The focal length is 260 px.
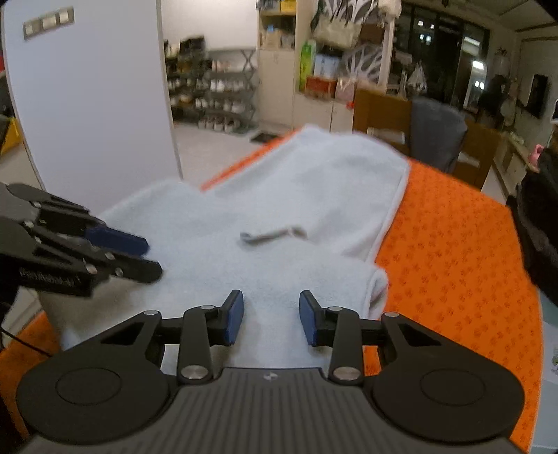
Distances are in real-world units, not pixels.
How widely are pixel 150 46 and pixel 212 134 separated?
4.750 ft

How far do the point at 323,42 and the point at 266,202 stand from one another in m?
2.328

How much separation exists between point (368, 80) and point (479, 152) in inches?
74.05

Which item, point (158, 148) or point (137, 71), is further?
point (158, 148)

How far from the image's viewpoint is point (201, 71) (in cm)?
233.1

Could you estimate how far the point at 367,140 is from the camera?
0.451m

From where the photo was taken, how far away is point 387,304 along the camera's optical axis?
0.272 metres

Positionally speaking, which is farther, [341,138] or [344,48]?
[344,48]

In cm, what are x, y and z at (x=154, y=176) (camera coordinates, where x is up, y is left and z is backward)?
(37.8, 75.8, -152.6)

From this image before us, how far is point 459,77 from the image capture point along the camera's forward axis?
301.8cm

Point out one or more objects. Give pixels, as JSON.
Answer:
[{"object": "garment", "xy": [375, 283]}]

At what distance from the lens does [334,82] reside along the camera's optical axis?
6.381ft

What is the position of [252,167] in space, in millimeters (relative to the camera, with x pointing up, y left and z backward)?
(107, 32, -402)

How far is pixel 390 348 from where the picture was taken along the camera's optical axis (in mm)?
69

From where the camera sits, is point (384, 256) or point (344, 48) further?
point (344, 48)

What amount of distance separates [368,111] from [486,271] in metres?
0.471

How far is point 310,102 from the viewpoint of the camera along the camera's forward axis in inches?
84.33

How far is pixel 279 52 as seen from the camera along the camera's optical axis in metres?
1.968
